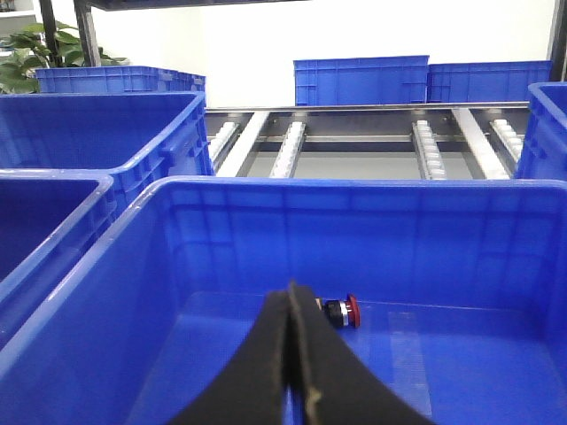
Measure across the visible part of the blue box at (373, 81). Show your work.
Actual span ≈ 42.4 cm
Opposite edges: (296, 84), (426, 79)
Span in the image = √((426 − 296)² + (84 − 79)²) = 130 px
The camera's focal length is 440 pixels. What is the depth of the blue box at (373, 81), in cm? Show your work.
Depth = focal length × actual span ÷ span in the image = 440 × 42.4 ÷ 130 = 143.5 cm
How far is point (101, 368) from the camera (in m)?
0.367
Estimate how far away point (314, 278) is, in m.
0.515
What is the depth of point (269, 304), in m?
0.102
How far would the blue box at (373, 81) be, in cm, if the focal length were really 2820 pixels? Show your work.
Depth = focal length × actual span ÷ span in the image = 2820 × 42.4 ÷ 130 = 919.8 cm
